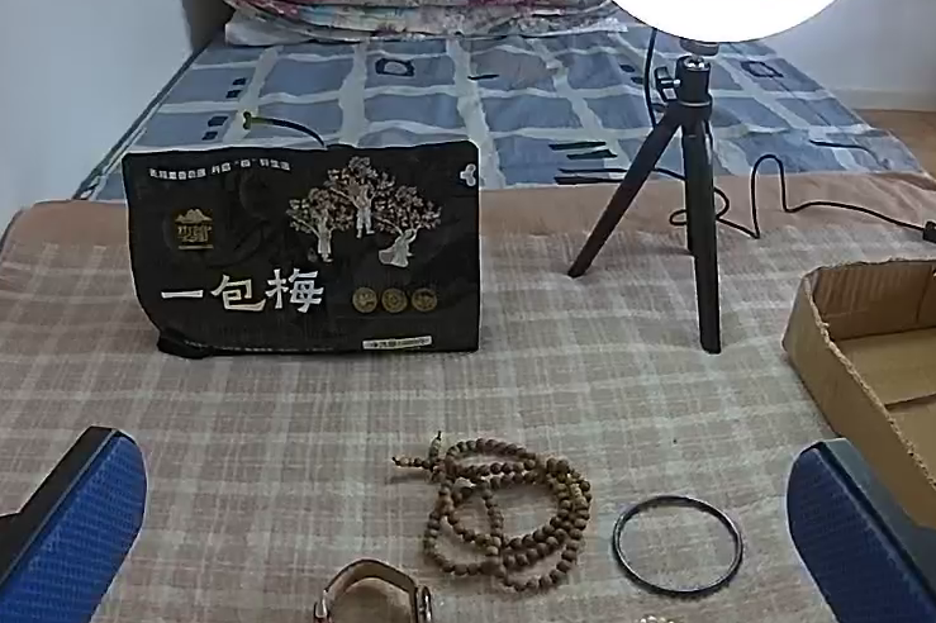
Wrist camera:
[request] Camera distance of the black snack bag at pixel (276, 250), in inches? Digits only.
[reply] 19.9
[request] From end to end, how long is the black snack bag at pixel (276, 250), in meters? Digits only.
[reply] 0.233
